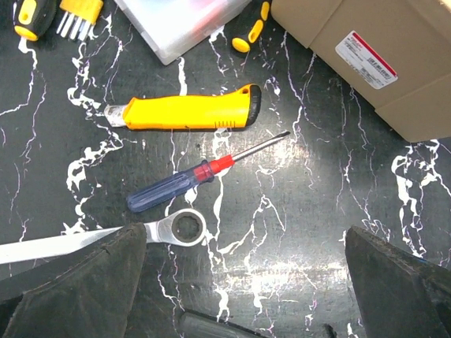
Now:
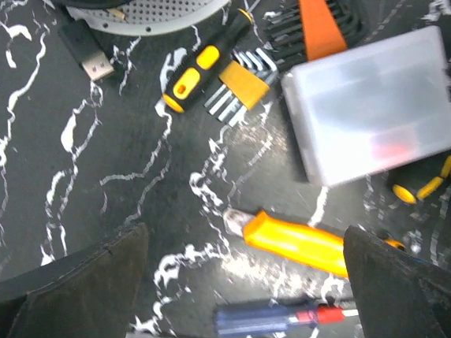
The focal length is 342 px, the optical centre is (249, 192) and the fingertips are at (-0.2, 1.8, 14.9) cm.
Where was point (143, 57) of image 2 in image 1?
out of view
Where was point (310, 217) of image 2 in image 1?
[178, 93]
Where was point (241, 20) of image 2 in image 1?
out of view
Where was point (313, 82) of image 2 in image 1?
out of view
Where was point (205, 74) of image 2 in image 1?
[40, 0]
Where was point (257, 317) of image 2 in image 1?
[160, 185]
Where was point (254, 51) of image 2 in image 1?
out of view
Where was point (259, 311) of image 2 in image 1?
[161, 181]
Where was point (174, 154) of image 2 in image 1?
[47, 78]
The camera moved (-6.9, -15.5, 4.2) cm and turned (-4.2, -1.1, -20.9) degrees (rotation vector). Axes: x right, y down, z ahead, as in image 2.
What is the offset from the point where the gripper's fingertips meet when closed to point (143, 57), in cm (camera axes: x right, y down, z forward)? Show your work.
Same point in image 1: out of view, so can't triangulate
Estimated depth ≈ 24.9 cm
Right of the camera ≈ -7.7 cm
Down from the camera ≈ -10.0 cm
From the fingertips = (right, down, depth) - fingertips = (-7.7, -10.0, 24.9) - (-0.2, 1.8, 14.9) = (-7.5, -11.8, 10.0) cm
Would the fingertips close on that exact spot? no
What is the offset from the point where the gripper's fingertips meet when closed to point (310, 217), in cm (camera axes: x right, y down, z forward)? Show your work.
Same point in image 1: (178, 93)
Lens distortion: small
Corrected for the turn = (178, 93) rotated by (4.2, 1.1, 20.9) degrees = (228, 48)
Disparity in y = 48 - 217 = -169 px
Pixels from centre = 48 - 192 = -144 px
Depth = (focal length · move down - pixels from centre · move ahead) / disparity = (342 · (-15.5) - (-144) · 4.2) / (-169) = (-5301 - (-604.8)) / (-169) = -4696.2 / (-169) = 27.8 cm
Right of the camera = (x - centre x) · depth / focal length = (310 - 249) · 27.8 / 342 = 5.0 cm
Down from the camera = (y - centre y) · depth / focal length = (217 - 192) · 27.8 / 342 = 2.0 cm
From the fingertips = (right, down, depth) - fingertips = (5.0, 2.0, 27.8) - (-0.2, 1.8, 14.9) = (5.2, 0.2, 12.9) cm
Would the fingertips close on that exact spot? no
